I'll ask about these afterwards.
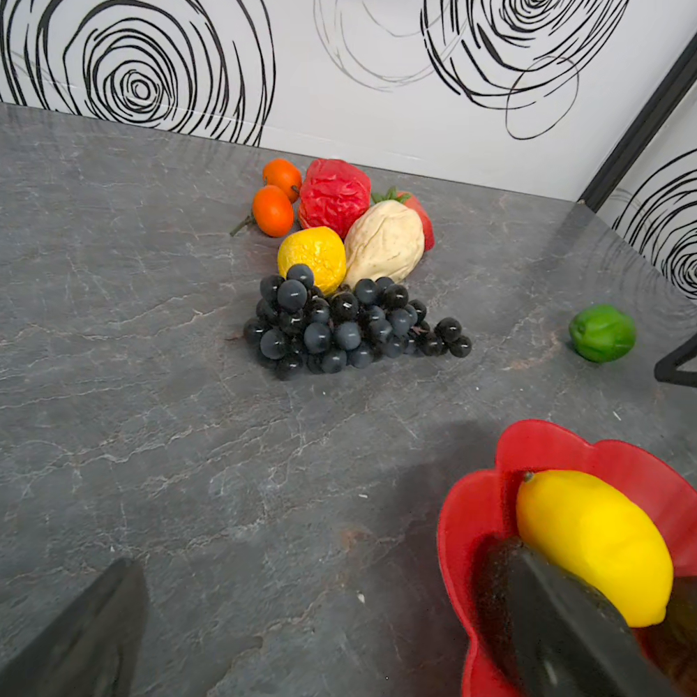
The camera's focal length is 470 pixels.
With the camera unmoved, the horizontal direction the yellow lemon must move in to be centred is left.
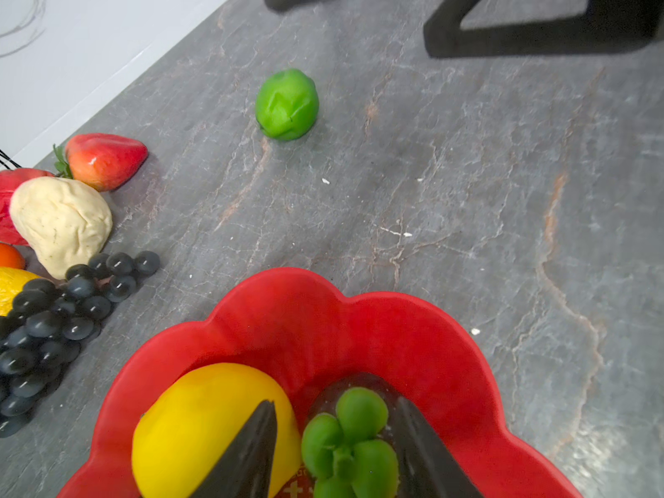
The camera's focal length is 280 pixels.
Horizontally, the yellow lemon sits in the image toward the left.
